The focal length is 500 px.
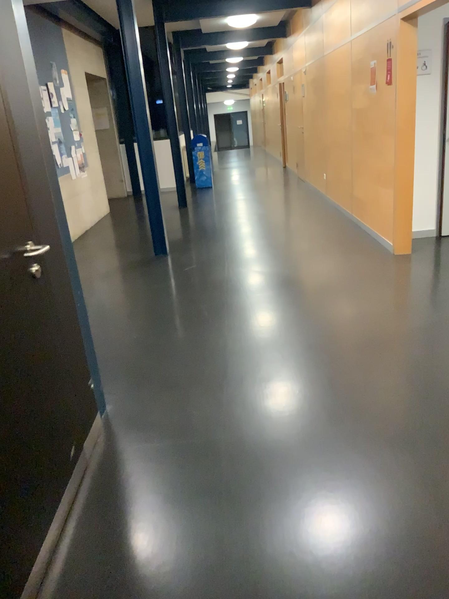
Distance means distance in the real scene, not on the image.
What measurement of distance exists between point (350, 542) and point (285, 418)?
2.52ft

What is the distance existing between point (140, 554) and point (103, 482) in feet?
1.48

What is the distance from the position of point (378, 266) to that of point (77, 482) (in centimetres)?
326

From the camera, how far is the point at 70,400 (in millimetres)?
2098

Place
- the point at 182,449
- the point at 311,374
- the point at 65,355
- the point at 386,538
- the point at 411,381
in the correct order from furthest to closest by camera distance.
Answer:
the point at 311,374
the point at 411,381
the point at 182,449
the point at 65,355
the point at 386,538

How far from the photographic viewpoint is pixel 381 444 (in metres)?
2.15

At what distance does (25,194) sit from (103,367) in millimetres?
1535

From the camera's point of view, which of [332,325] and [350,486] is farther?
[332,325]

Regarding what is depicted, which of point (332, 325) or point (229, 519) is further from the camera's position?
point (332, 325)

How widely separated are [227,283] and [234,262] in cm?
60

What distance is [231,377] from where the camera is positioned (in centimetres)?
287

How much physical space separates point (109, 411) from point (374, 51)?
403cm

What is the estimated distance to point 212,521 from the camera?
183cm

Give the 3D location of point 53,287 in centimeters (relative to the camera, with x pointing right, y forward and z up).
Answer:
(-69, 204, 2)

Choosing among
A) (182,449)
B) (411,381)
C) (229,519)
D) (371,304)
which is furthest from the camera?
(371,304)

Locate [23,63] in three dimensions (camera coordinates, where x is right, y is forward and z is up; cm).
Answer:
(-70, 175, 80)

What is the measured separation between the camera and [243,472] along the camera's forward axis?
81.4 inches

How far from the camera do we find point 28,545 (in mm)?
1613

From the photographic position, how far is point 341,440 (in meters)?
2.21

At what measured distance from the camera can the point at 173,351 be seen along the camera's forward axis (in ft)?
10.7

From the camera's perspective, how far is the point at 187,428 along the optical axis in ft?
7.94

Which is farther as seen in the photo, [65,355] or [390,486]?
[65,355]

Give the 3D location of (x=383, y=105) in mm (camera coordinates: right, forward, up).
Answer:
(1482, 4617, 1736)
